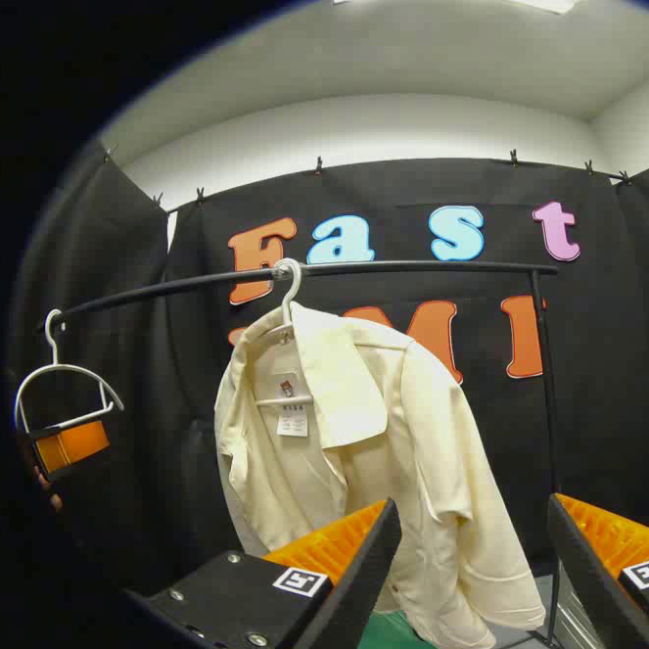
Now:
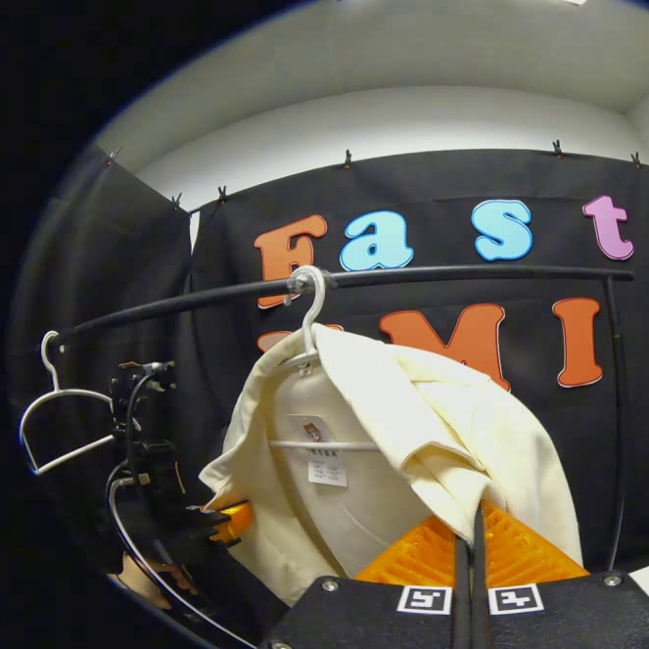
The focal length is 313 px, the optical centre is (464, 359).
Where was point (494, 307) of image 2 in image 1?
[447, 304]
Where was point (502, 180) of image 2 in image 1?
[460, 187]
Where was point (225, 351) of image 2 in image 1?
[196, 348]
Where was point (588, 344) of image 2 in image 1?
[534, 338]
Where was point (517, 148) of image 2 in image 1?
[476, 157]
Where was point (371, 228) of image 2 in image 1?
[337, 231]
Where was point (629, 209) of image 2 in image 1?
[578, 214]
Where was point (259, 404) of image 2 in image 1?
[246, 367]
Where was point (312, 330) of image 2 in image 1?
[290, 306]
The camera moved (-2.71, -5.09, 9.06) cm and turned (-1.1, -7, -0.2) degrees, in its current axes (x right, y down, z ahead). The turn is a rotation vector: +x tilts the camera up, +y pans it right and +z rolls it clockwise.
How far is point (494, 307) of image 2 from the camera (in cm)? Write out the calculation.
In image 1: (447, 304)
Lens distortion: too large to triangulate
Depth by eye ≈ 96.6 cm
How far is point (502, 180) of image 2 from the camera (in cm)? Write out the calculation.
In image 1: (460, 187)
Lens distortion: too large to triangulate
Depth by eye ≈ 97.8 cm
